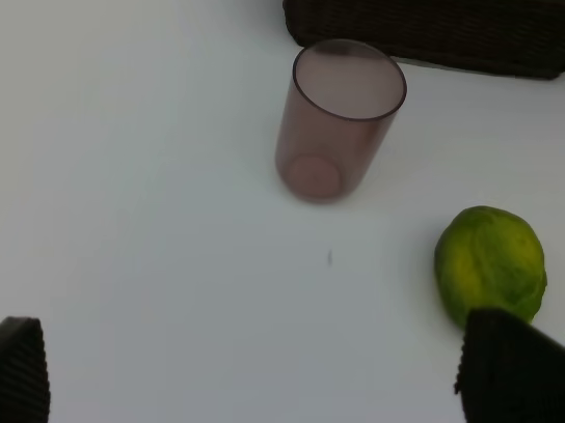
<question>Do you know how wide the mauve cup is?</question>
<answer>61 mm</answer>
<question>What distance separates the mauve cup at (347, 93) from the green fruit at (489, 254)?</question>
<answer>130 mm</answer>
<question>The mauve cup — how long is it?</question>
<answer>107 mm</answer>
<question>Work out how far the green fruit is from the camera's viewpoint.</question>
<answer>362 mm</answer>
